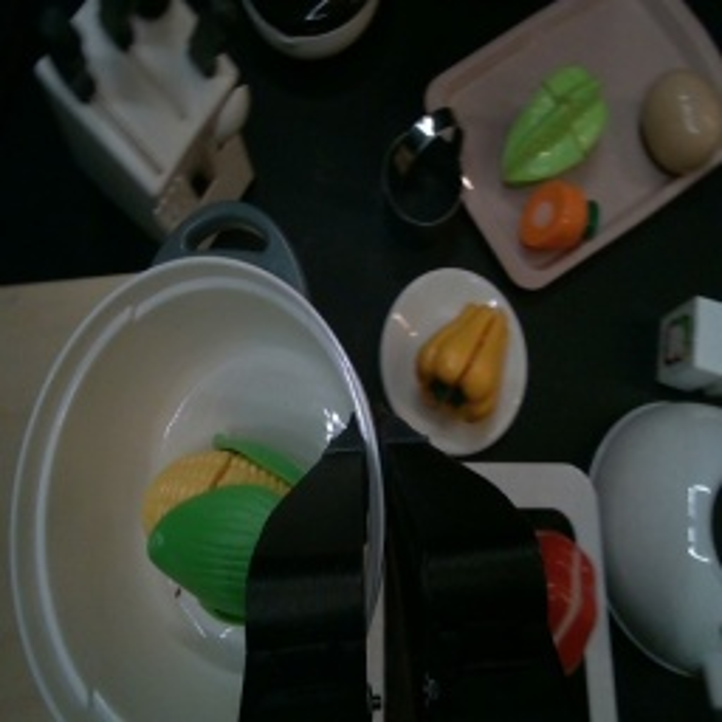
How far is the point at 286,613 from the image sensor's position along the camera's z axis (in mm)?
69

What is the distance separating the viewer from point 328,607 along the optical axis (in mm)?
70

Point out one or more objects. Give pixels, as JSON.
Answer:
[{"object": "small plate", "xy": [466, 351]}, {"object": "white bowl", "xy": [114, 396]}, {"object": "white block", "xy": [156, 100]}]
